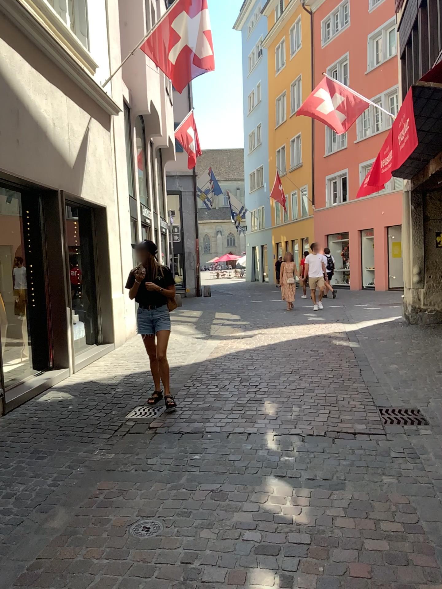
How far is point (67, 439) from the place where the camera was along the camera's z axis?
3.96 meters

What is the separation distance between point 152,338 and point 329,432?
1.94m

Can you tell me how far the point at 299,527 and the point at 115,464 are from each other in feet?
4.85

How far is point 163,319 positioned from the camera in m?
4.91

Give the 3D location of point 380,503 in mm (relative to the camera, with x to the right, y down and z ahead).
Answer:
(883, 1181, 2750)

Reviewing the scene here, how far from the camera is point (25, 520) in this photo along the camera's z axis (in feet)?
9.11

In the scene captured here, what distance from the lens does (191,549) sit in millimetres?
2371

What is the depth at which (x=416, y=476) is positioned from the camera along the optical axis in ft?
10.2

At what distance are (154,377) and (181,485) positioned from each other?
187 cm

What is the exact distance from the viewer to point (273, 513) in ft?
8.79

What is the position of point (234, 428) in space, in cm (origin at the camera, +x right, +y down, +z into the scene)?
(11, 112, 408)

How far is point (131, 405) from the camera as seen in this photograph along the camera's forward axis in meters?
4.82

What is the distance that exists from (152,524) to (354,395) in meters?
2.82

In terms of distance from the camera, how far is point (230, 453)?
11.7 feet

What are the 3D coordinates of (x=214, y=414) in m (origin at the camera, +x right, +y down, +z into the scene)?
(-0.07, 1.10, 4.45)

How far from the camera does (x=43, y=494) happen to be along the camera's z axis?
306 cm

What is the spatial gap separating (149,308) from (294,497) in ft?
8.30
